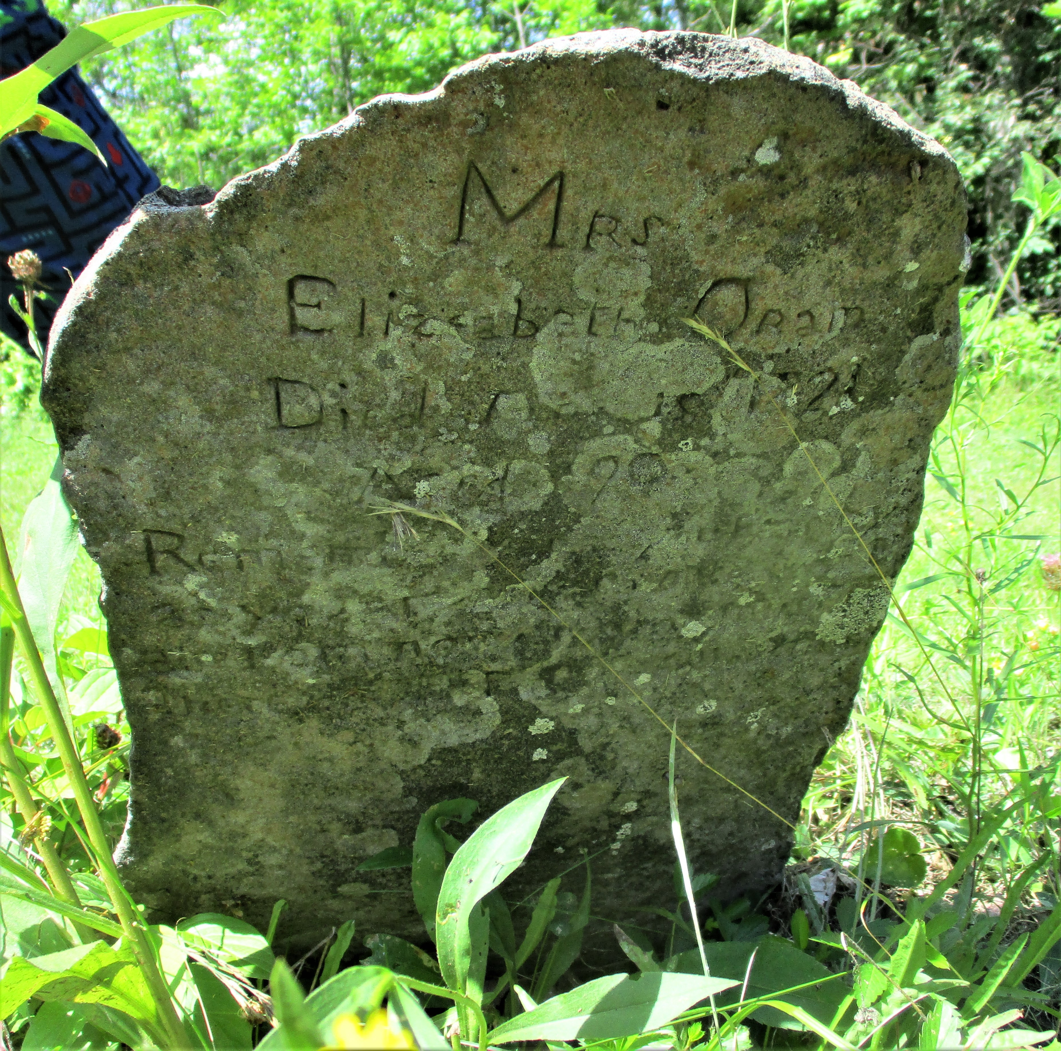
1. Can the hand, opened 2.3 cm, get around the carved letter at pixel (519, 211)? (Y/N)
N.
2. For a two-finger grasp, how wide is the thin grass stalk lying on stone at pixel (492, 555)?
0.2 cm.
3. From this photo, how wide is the broad green leaf at pixel (46, 567)?
2.3 cm.
4. Check whether the width of the weathered headstone at pixel (536, 444) is under 77 cm. (Y/N)
Y.
5. Let me know the depth of the carved letter at pixel (519, 211).
50.5 cm.
6. How much does the broad green leaf at pixel (46, 567) measure along its longest side?
12.4 cm.
